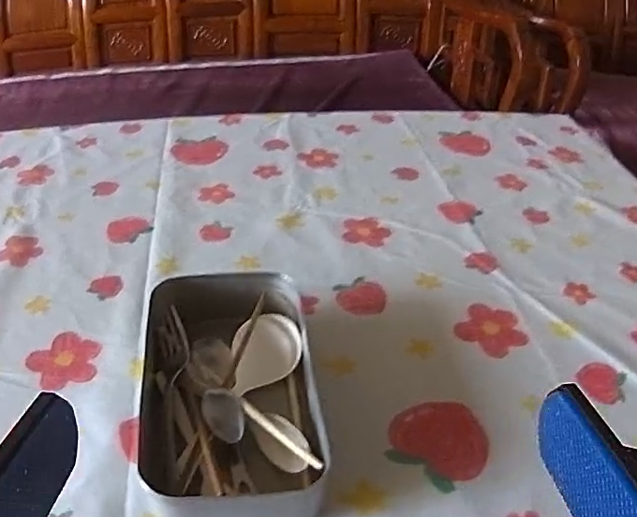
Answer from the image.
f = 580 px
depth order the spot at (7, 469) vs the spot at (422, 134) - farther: The spot at (422, 134).
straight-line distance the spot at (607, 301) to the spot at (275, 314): 34.7 cm.
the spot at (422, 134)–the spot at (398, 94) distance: 43.6 cm.
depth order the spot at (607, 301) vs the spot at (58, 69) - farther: The spot at (58, 69).
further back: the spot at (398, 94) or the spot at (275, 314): The spot at (398, 94).
